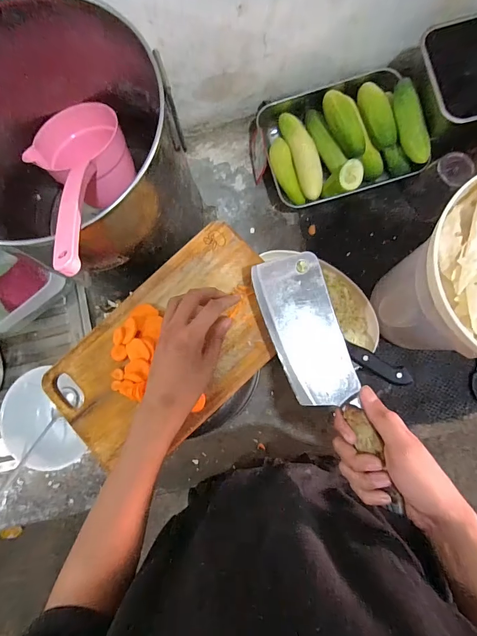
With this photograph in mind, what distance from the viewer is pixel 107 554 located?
0.316 meters

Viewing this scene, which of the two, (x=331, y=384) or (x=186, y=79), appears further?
(x=186, y=79)

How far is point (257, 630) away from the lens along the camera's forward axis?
0.782ft

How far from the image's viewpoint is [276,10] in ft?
1.464

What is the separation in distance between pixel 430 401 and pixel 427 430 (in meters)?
0.047

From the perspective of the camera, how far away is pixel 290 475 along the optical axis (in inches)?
15.33

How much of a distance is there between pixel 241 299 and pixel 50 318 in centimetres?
39.3

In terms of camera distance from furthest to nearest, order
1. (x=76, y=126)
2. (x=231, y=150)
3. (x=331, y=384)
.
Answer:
1. (x=231, y=150)
2. (x=76, y=126)
3. (x=331, y=384)

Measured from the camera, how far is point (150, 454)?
0.339 m

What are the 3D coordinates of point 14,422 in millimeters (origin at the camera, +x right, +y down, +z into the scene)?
(-357, 166, 539)

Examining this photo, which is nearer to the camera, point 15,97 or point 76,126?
point 15,97

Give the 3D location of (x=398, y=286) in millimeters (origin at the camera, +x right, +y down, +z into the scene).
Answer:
(232, -45, 491)

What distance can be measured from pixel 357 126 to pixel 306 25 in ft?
0.501

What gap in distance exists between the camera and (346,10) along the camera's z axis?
0.468 metres

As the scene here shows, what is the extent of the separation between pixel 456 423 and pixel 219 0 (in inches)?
26.85

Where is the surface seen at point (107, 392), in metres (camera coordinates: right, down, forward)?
(-0.163, 0.093, 0.422)

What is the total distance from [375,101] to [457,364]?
1.408ft

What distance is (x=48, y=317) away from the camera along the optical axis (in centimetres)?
60.7

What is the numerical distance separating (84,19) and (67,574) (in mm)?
577

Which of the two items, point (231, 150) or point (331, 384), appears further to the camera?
point (231, 150)

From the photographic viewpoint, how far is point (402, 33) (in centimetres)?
53.4

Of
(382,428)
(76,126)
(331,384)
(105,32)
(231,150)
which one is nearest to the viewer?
(382,428)

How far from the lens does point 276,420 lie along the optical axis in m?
0.558
